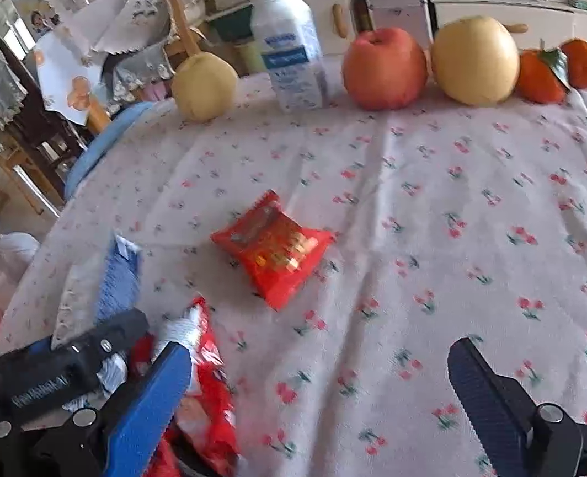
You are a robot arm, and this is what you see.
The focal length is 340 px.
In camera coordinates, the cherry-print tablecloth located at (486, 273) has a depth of 15.7 centimetres.
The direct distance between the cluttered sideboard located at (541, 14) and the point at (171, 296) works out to 138.9 centimetres.
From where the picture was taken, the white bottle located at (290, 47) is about 26.5 centimetres away.
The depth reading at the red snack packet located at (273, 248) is 19.0 centimetres.
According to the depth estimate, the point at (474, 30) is 20.0 centimetres from the camera.
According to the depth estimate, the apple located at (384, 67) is 23.8 centimetres from the camera.
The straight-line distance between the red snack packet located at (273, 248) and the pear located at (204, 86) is 24.2 centimetres.
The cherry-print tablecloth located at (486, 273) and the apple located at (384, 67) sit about 17.8 centimetres from each other.
